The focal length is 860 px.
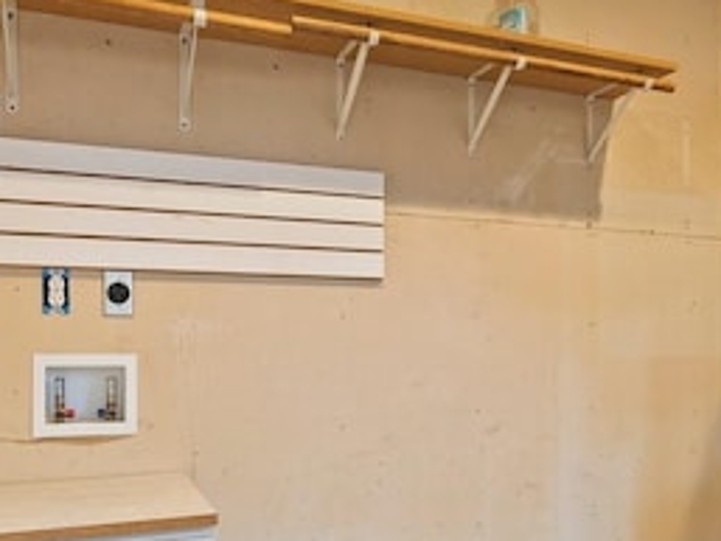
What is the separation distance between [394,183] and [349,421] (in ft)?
2.24

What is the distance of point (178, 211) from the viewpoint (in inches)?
89.0

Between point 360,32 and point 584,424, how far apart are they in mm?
1328

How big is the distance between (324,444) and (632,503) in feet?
3.42

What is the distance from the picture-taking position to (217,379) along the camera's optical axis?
2.27 meters

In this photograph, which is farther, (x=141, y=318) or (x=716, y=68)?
(x=716, y=68)

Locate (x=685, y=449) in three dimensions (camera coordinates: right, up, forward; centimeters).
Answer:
(108, -60, 268)

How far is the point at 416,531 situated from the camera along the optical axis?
2.40m

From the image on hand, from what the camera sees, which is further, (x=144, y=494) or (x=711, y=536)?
(x=711, y=536)

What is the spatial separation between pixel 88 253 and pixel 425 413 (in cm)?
97

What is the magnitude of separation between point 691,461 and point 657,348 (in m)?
0.40

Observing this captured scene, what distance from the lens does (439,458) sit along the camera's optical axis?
8.01 feet

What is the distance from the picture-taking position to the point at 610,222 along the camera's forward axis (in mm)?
2682

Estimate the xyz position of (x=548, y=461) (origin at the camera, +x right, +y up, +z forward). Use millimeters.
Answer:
(582, -589, 2538)

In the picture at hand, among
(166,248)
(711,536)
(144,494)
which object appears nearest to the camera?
(144,494)

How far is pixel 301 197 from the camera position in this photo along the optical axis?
2.36 metres

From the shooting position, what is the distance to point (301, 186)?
7.76 feet

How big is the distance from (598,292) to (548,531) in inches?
30.1

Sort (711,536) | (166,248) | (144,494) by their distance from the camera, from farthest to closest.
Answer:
(711,536) > (166,248) > (144,494)

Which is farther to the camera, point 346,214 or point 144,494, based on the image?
point 346,214

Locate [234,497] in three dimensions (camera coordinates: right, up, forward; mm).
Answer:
(-318, -595, 2250)

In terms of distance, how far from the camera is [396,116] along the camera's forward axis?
98.4 inches

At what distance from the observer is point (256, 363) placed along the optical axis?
7.57ft
